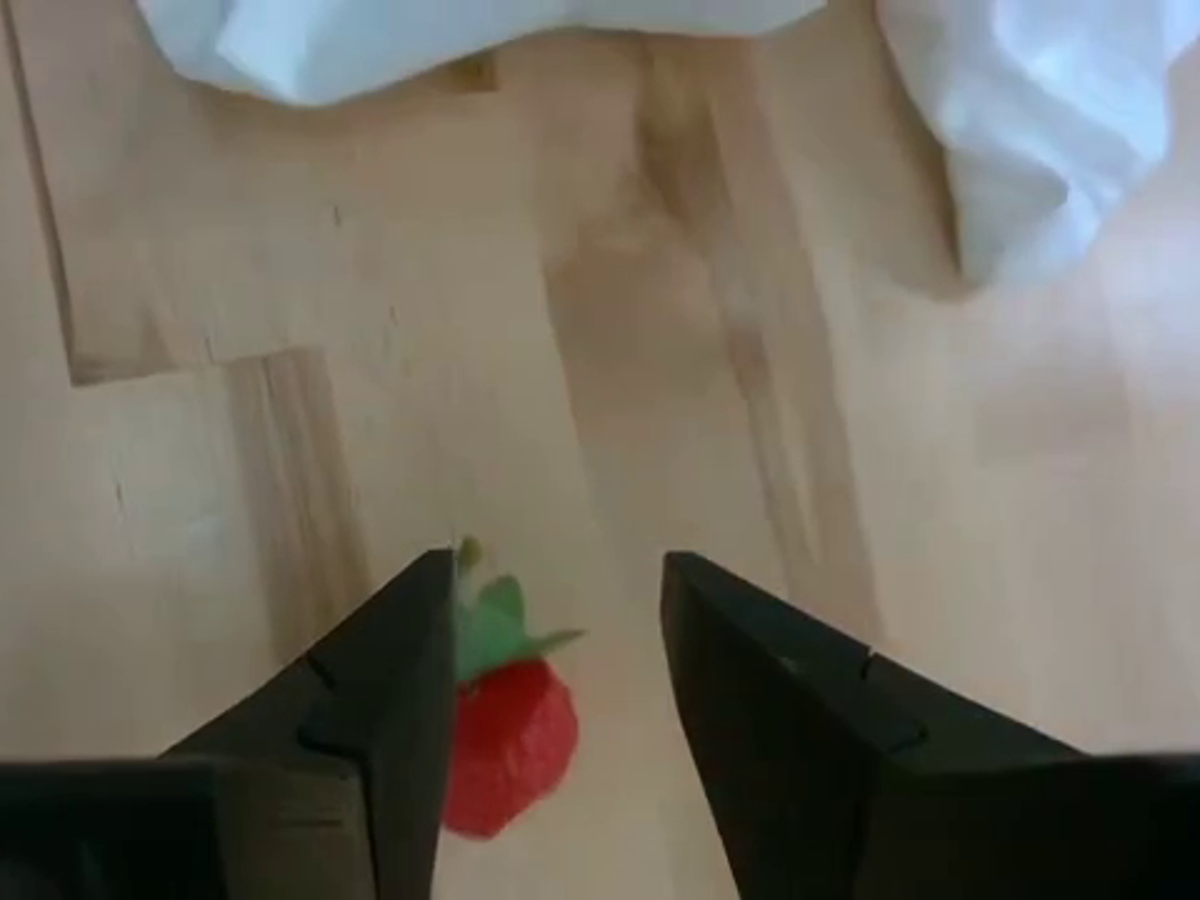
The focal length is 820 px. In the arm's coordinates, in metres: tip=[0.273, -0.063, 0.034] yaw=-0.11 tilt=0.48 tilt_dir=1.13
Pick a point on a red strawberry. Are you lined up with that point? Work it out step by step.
Red strawberry: pixel (508, 736)
Spot straight below the gripper: (519, 567)
Offset right in the picture: about -0.004 m
Offset up in the picture: about -0.029 m
Picture right, in the arm's axes = (cos(yaw), sin(yaw)) = (cos(-0.11), sin(-0.11)) = (0.994, -0.110)
Picture up, in the arm's axes = (-sin(yaw), cos(yaw)) = (0.110, 0.994)
Move = offset right * picture right + offset up * picture up = -0.004 * (0.994, -0.110) + (-0.029) * (0.110, 0.994) = (-0.007, -0.028) m
New position = tip + move = (0.273, -0.063) + (-0.007, -0.028) = (0.266, -0.091) m
Length of the move = sqrt((-0.007)^2 + (-0.028)^2) = 0.029 m
Lined up (within 0.02 m)? 0.029 >= 0.02, so no
